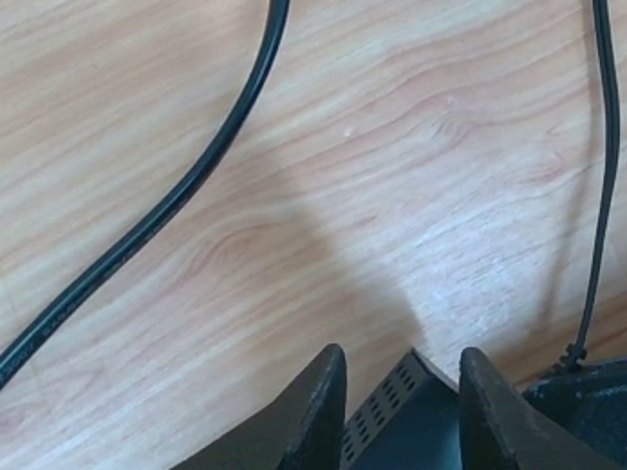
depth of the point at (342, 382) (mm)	127
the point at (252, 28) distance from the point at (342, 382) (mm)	83
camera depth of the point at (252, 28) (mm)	162
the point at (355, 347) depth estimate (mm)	170
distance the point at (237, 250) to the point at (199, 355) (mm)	26
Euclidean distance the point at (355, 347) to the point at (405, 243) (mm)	28
